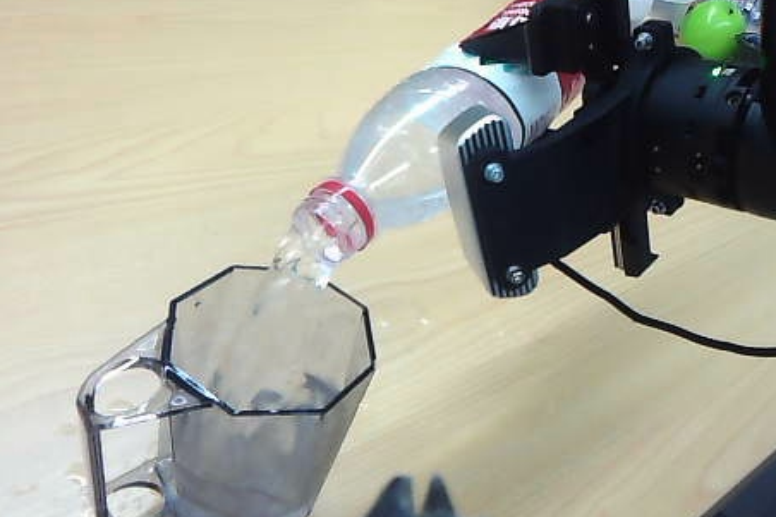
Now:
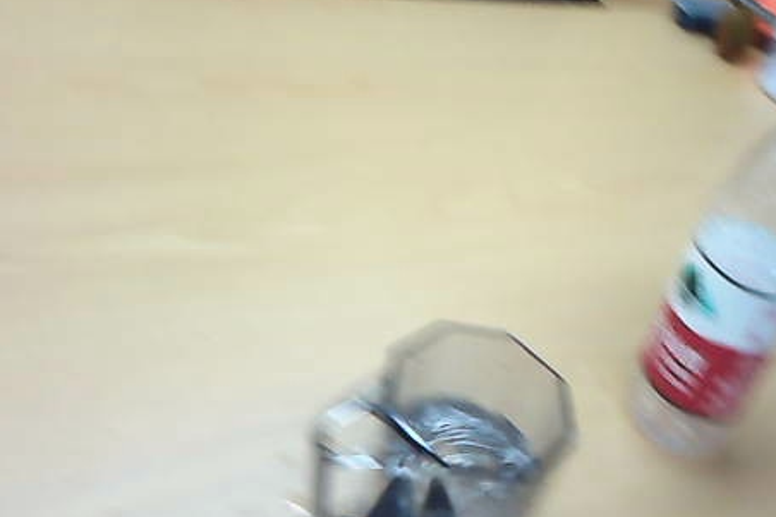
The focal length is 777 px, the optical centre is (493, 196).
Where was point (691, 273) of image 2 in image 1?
hidden
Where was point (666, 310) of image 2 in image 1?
hidden
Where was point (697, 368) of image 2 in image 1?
hidden
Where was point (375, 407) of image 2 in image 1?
[150, 359]
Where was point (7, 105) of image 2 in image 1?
out of view
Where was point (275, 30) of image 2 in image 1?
out of view
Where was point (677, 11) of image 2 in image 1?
out of view
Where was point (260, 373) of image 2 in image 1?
[36, 342]
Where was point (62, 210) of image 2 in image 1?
out of view
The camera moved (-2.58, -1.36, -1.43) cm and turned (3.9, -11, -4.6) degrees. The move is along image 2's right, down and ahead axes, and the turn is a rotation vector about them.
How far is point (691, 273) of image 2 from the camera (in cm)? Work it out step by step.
Match in image 1: hidden, so can't triangulate
Depth by eye ≈ 43.9 cm
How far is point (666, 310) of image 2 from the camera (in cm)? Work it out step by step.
Match in image 1: hidden, so can't triangulate
Depth by eye ≈ 46.4 cm
